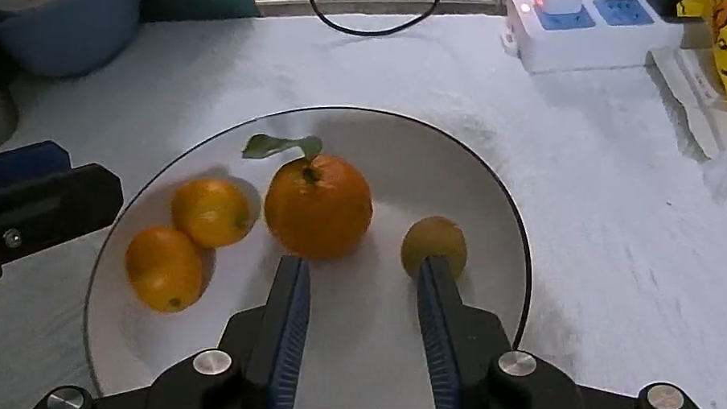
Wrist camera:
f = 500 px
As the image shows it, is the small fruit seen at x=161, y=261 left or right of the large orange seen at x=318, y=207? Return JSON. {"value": "left"}
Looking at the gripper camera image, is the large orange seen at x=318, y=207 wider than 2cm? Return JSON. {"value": true}
